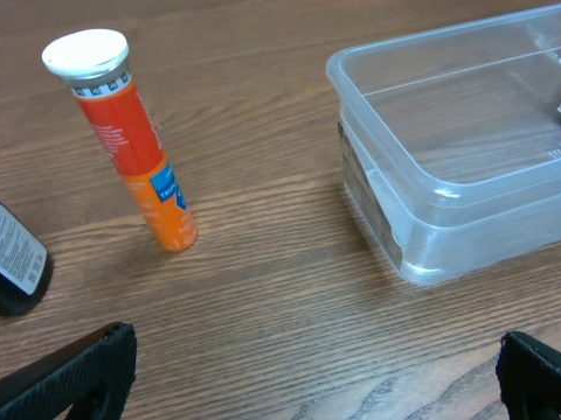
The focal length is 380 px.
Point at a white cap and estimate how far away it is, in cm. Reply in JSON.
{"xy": [87, 53], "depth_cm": 15.9}
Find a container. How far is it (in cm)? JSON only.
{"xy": [484, 211], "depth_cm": 19.1}
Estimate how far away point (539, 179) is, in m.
0.17
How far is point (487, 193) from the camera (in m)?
0.17
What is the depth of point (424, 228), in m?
0.19
